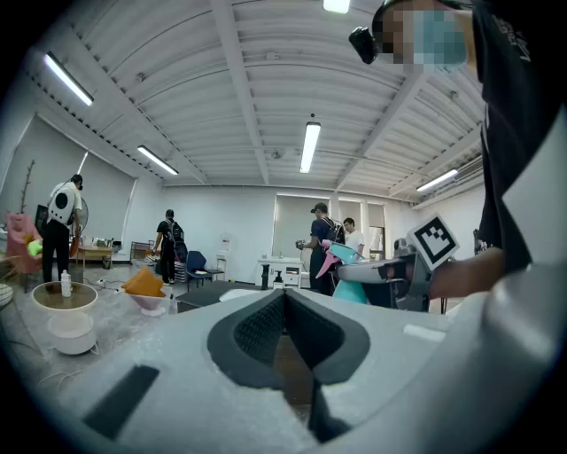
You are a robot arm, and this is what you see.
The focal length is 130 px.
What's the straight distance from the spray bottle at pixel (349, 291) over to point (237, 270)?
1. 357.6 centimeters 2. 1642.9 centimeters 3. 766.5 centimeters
1
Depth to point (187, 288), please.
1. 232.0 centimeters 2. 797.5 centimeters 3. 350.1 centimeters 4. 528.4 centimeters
1
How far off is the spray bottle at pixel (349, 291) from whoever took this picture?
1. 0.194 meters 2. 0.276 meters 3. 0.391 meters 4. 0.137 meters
1
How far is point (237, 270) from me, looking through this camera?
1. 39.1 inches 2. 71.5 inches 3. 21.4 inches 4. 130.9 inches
4
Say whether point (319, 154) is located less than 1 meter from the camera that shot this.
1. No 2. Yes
1
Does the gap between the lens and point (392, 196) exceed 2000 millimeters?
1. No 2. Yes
2
